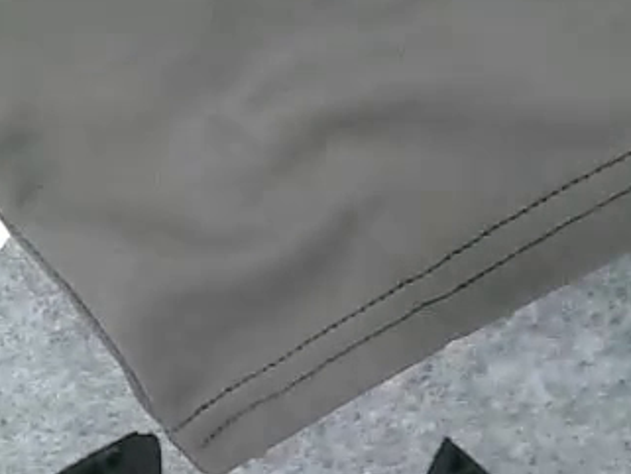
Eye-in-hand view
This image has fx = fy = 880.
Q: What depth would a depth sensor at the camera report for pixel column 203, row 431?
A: 21.5 cm
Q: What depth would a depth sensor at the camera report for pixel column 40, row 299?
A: 20.5 cm
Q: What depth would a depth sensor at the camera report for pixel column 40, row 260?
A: 19.8 cm
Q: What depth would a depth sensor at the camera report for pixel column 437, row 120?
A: 19.3 cm
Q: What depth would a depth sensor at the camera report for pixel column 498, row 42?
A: 18.8 cm
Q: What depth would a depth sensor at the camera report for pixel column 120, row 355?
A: 20.7 cm
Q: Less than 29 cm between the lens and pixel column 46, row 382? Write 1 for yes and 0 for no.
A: 1
